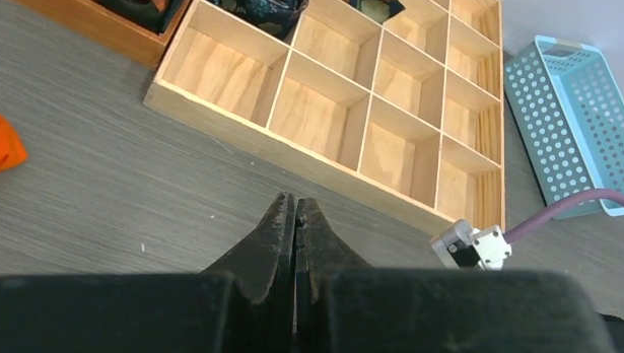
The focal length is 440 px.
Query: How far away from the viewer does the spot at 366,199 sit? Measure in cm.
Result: ~50.1 centimetres
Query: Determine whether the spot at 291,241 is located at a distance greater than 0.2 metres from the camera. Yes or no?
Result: No
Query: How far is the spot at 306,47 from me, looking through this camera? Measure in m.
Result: ~0.541 metres
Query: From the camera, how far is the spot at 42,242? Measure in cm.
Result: ~34.1 centimetres
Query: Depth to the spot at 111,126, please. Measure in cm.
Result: ~39.5 centimetres
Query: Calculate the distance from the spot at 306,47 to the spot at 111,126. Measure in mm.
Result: ~258 millimetres
